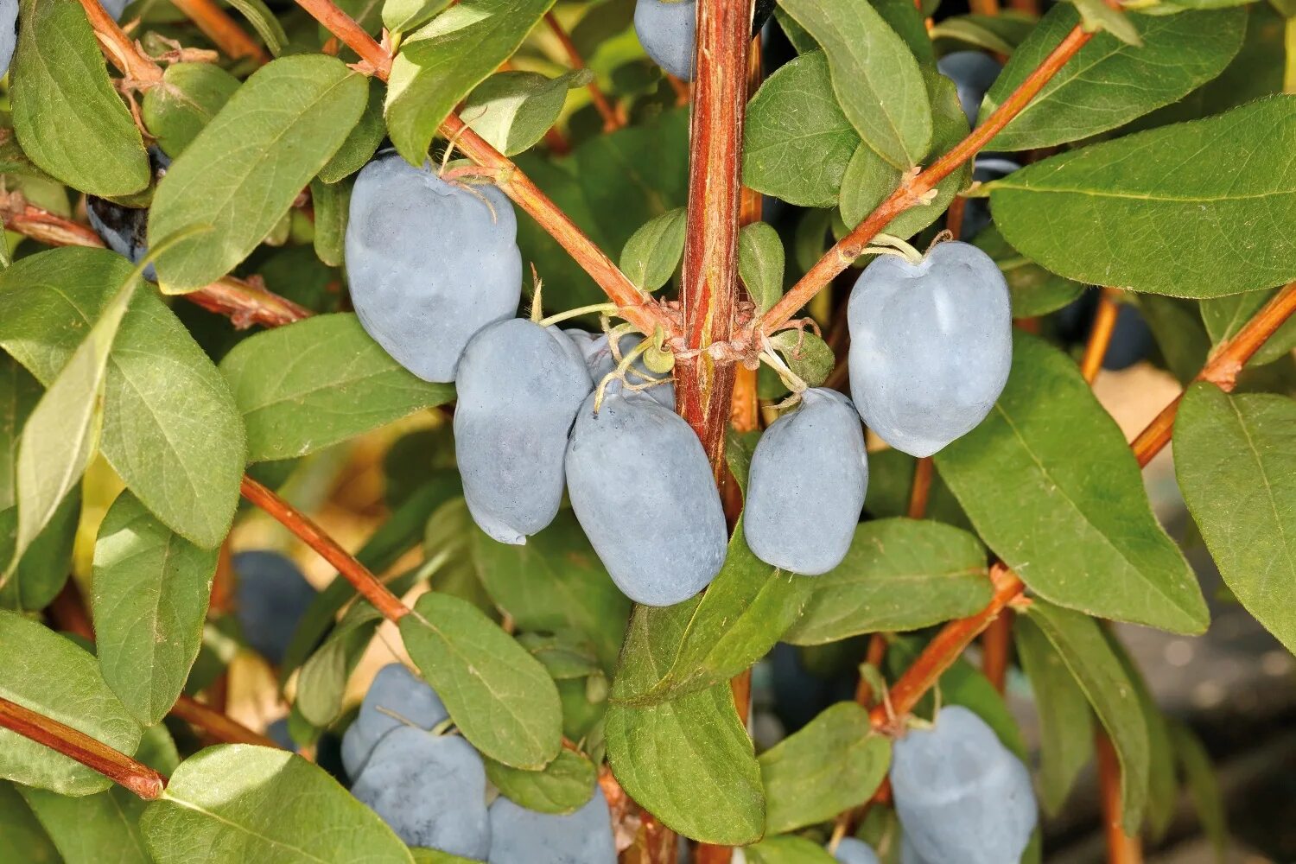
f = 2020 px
Find the true width of the ripe blue fruit near <429, 263>. I need it in mm.
=> 14
Distance of the ripe blue fruit near <429, 263> from the lens? I need it in mm.
=> 160
how wide the green leaf near <1068, 498> is? I need it in mm.
=> 15
Tell me the distance from the viewpoint to the green leaf near <1068, 498>. I need it in mm.
=> 185
What does the thin twig near <326, 549> measure across? I need it in mm.
=> 2
Tell me the distance between the green leaf near <1068, 498> and the thin twig near <326, 549>. I need it in mm.
=> 69
